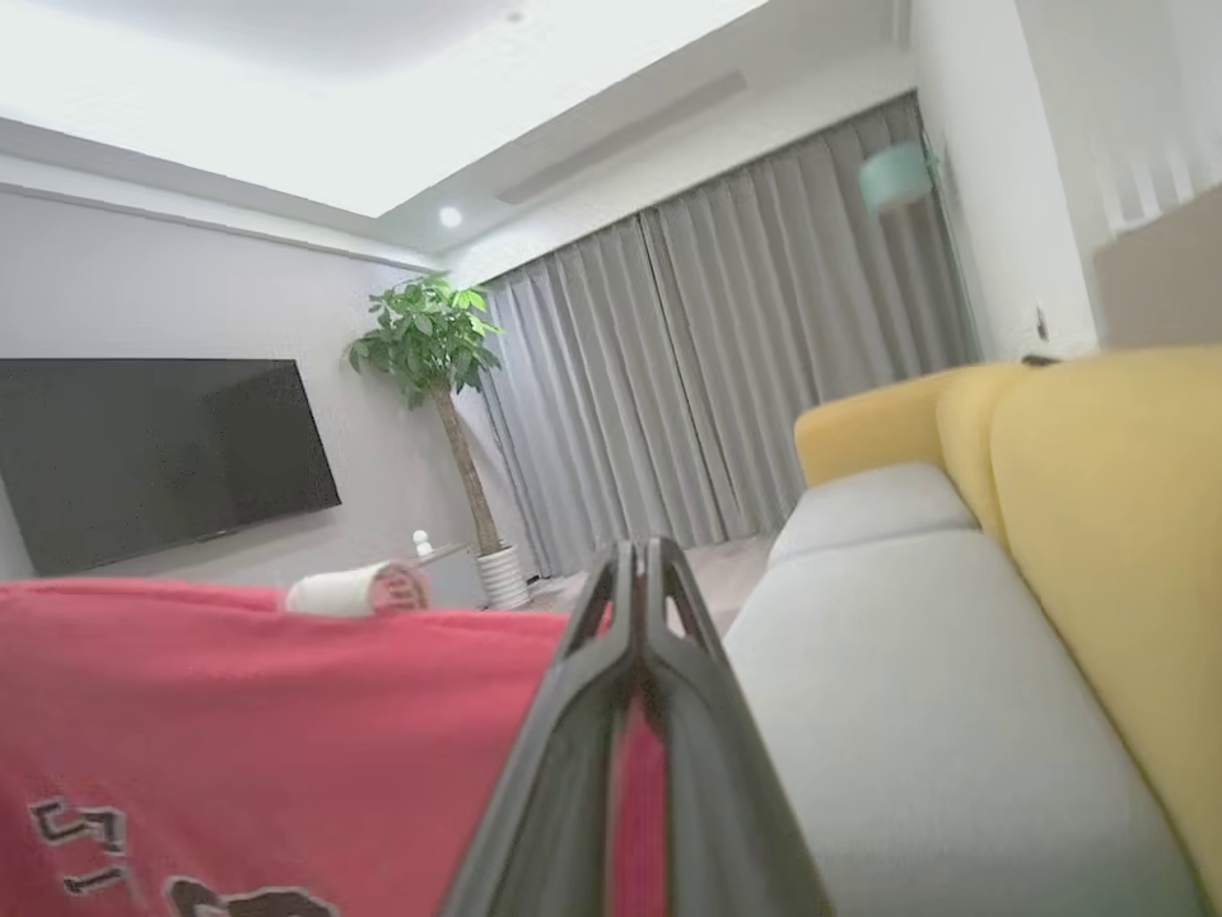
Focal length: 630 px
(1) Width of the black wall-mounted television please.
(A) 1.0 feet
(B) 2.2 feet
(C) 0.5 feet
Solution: (B) 2.2 feet
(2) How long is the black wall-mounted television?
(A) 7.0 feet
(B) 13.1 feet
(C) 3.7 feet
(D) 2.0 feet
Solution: (C) 3.7 feet
